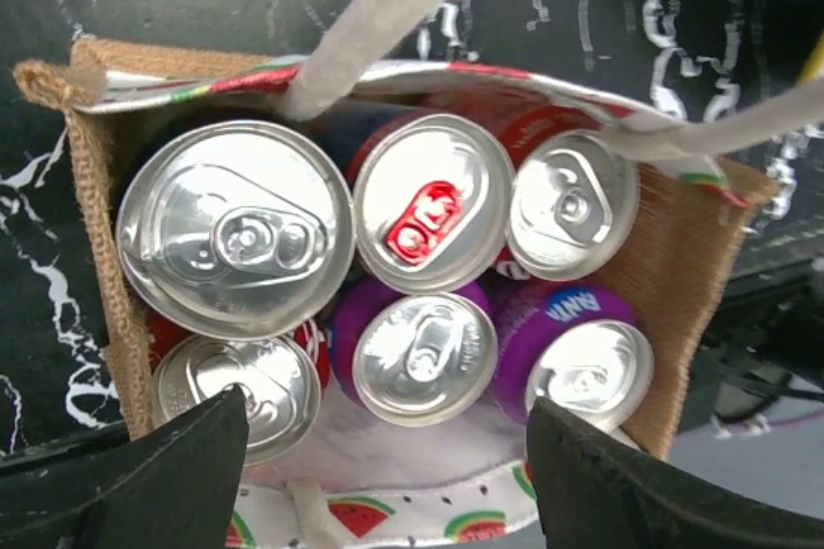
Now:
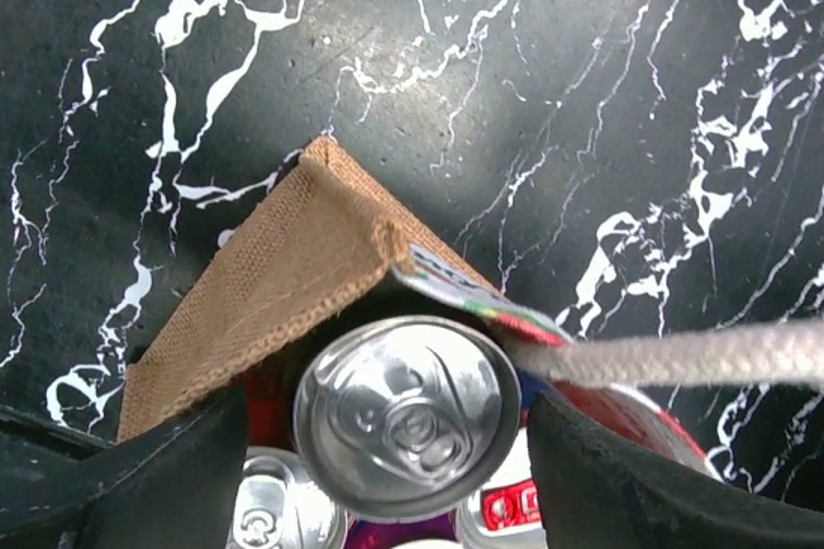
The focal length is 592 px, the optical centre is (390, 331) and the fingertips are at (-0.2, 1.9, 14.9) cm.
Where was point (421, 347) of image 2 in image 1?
[201, 168]
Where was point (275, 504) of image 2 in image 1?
[239, 378]
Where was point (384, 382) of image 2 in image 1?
[192, 221]
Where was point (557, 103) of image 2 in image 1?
out of view
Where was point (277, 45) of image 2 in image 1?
out of view
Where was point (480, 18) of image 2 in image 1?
out of view
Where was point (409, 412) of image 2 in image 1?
[233, 230]
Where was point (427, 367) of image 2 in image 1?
[220, 182]
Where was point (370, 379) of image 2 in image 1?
[178, 226]
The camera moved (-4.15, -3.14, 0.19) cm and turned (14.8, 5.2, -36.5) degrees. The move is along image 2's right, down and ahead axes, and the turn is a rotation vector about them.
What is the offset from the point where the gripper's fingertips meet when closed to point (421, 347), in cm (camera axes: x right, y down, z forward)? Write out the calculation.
Match in image 1: (201, 168)
Lens distortion: small
With the camera's turn undone = (201, 168) rotated by (-14.8, -5.2, 36.5) degrees = (241, 220)
Disparity in x = 241 - 421 = -180 px
Pixels from centre = 241 - 390 = -149 px
Depth = (focal length · move right - pixels from centre · move ahead) / disparity = (592 · (-4.15) - (-149) · 0.19) / (-180) = (-2456.8 - (-28.31)) / (-180) = -2428.49 / (-180) = 13.5 cm
Right of the camera = (x - centre x) · depth / focal length = (421 - 390) · 13.5 / 592 = 0.7 cm
Down from the camera = (y - centre y) · depth / focal length = (347 - 331) · 13.5 / 592 = 0.4 cm
From the fingertips = (right, down, depth) - fingertips = (0.7, 0.4, 13.5) - (-0.2, 1.9, 14.9) = (0.9, -1.5, -1.4) cm
Between the fingers? no
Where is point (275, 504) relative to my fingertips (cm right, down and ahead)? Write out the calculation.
Match in image 1: (239, 378)
Lens distortion: small
With the camera's turn undone = (239, 378) rotated by (-14.8, -5.2, 36.5) degrees = (131, 406)
Disparity in x = 131 - 275 = -144 px
Pixels from centre = 131 - 390 = -259 px
Depth = (focal length · move right - pixels from centre · move ahead) / disparity = (592 · (-4.15) - (-259) · 0.19) / (-144) = (-2456.8 - (-49.21)) / (-144) = -2407.59 / (-144) = 16.7 cm
Right of the camera = (x - centre x) · depth / focal length = (275 - 390) · 16.7 / 592 = -3.2 cm
Down from the camera = (y - centre y) · depth / focal length = (504 - 331) · 16.7 / 592 = 4.9 cm
From the fingertips = (right, down, depth) - fingertips = (-3.2, 4.9, 16.7) - (-0.2, 1.9, 14.9) = (-3.0, 3.0, 1.8) cm
Between the fingers? no
